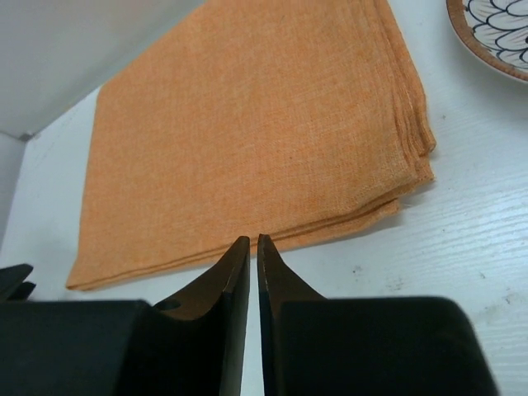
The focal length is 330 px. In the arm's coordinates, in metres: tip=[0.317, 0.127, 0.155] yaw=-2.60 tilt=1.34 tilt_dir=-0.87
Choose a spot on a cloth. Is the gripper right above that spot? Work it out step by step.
Cloth: pixel (272, 117)
Going straight down, the gripper lands at: (356, 282)
Gap right in the picture ≈ -0.057 m
Gap up in the picture ≈ 0.167 m
Picture right, in the arm's axes = (cos(yaw), sin(yaw)) = (cos(-2.60), sin(-2.60)) = (-0.857, -0.516)
Picture up, in the arm's axes = (-sin(yaw), cos(yaw)) = (0.516, -0.857)
Move = gap right × picture right + gap up × picture up = -0.057 × (-0.857, -0.516) + 0.167 × (0.516, -0.857) = (0.135, -0.114) m
New position = tip + move = (0.317, 0.127) + (0.135, -0.114) = (0.452, 0.013) m
Length of the move = √(0.135² + (-0.114)²) = 0.177 m
Lined up (within 0.02 m)? 0.177 ≥ 0.02, so no
